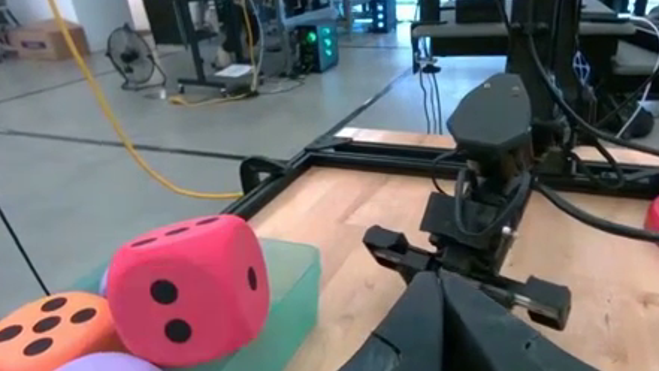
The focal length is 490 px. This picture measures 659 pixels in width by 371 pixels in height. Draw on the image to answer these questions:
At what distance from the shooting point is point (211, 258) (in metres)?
0.302

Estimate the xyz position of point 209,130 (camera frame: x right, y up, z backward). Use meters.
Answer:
(-0.840, 0.388, -3.622)

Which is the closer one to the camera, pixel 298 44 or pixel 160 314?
pixel 160 314

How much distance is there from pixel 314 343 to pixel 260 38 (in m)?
4.464

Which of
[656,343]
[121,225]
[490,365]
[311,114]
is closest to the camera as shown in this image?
[490,365]

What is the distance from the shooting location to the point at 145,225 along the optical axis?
2398mm

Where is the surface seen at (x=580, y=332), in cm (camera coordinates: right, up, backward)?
(21.8, -12.8, -39.1)

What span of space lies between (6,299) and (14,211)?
0.852 metres

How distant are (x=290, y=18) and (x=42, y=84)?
2.625 meters

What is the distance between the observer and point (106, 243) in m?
2.283

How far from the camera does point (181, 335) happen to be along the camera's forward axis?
12.17 inches

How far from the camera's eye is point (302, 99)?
163.92 inches

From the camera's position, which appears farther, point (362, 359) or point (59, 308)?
point (59, 308)

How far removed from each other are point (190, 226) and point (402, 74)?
4539 mm

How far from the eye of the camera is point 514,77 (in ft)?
1.261

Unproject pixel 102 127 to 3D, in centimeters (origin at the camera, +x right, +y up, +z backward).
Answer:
(-166.9, 42.4, -384.8)

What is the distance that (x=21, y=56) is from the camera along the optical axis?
20.596 feet

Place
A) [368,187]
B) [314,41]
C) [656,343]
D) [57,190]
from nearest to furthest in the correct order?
1. [656,343]
2. [368,187]
3. [57,190]
4. [314,41]

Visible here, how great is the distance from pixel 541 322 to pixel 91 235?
2.358 m

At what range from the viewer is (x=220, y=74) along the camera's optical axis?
455.0cm

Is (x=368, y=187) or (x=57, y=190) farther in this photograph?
(x=57, y=190)

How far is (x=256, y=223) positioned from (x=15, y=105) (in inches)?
191.45

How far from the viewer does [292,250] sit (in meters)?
0.433
